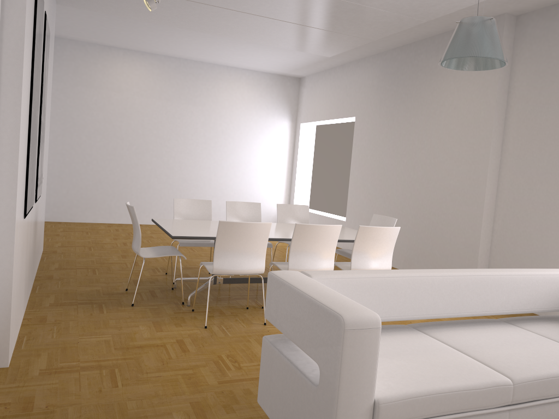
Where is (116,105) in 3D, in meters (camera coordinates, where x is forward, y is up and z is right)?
(9.63, 1.87, -3.25)

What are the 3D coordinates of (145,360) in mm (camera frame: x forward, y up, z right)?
(3343, -1113, -926)

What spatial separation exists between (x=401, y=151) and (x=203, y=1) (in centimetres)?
370

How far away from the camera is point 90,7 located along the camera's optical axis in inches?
254

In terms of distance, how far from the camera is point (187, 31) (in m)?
7.95

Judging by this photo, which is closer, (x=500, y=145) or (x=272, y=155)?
(x=500, y=145)

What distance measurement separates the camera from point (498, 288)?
3029mm

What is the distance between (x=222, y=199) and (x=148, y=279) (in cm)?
519

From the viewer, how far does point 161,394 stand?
2882 mm

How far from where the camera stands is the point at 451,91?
6.63 m

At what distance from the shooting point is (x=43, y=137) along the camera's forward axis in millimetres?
5071

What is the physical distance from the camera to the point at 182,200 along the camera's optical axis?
19.5 ft

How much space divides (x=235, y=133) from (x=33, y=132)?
23.2 feet

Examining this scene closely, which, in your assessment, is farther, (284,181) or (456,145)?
(284,181)

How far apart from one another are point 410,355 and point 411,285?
1.56 ft

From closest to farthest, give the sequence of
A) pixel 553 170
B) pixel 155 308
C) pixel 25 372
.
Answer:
pixel 25 372
pixel 155 308
pixel 553 170

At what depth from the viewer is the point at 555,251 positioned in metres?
5.30

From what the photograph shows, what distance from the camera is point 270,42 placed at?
7477 mm

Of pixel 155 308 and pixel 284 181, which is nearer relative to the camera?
pixel 155 308

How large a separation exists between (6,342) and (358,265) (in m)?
2.97

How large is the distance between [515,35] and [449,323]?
14.5 ft

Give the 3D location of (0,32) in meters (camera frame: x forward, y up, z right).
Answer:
(2.88, 0.99, -1.66)

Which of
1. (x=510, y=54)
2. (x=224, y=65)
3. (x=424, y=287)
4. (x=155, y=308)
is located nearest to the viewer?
(x=424, y=287)
